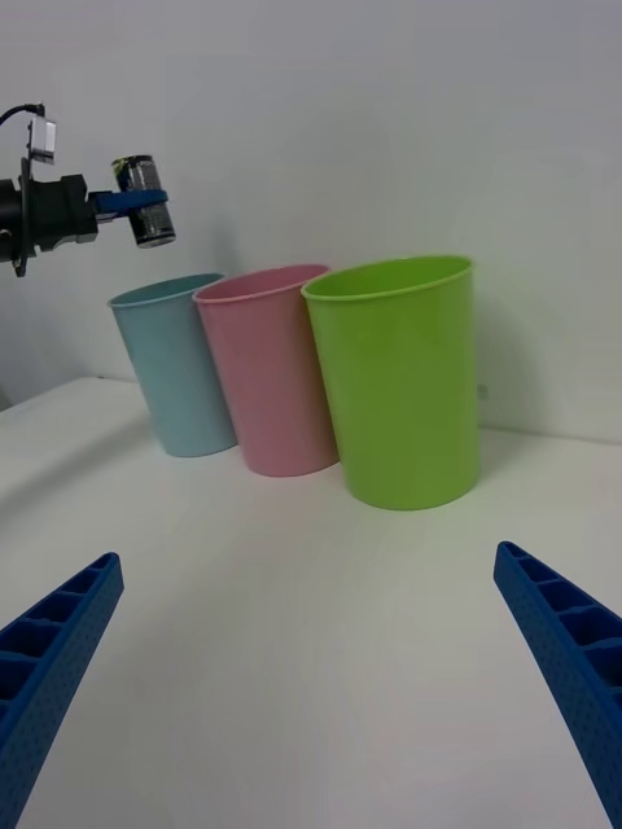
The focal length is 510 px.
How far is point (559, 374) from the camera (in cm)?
52.4
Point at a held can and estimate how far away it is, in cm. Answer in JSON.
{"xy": [152, 224], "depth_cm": 56.4}
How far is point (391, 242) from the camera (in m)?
0.560
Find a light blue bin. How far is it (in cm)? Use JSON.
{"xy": [174, 368], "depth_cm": 62.7}
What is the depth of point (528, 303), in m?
0.505
